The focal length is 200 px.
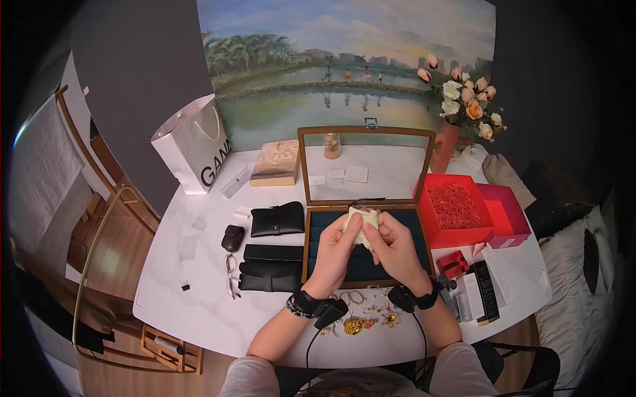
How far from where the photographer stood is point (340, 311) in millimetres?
303

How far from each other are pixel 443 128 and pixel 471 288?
547mm

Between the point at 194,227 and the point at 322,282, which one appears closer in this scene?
the point at 322,282

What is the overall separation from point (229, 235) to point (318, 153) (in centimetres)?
50.4

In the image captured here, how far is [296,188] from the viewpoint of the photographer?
0.720m

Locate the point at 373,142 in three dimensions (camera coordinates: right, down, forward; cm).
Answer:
(23.9, -29.8, 86.3)

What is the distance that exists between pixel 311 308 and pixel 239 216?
0.449 metres

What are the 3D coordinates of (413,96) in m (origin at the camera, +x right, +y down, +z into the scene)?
(0.378, -0.454, 0.672)

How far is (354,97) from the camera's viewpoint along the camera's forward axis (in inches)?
27.76

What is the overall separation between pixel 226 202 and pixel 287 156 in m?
0.303

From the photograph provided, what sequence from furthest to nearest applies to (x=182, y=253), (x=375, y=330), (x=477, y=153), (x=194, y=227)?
1. (x=477, y=153)
2. (x=194, y=227)
3. (x=182, y=253)
4. (x=375, y=330)

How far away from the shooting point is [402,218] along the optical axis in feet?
2.015

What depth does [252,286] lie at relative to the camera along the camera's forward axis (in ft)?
1.562

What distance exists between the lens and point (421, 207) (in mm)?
569

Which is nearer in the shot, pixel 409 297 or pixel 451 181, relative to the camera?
pixel 409 297

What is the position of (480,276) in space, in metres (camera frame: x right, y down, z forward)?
(0.450, 0.190, 0.414)

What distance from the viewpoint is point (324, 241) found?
329mm

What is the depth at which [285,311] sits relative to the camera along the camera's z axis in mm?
347

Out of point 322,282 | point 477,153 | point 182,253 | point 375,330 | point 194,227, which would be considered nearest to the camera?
point 322,282

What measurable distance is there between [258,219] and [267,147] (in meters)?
0.372

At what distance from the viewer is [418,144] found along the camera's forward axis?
0.849 metres

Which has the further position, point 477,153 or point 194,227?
point 477,153

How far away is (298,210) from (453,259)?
497mm
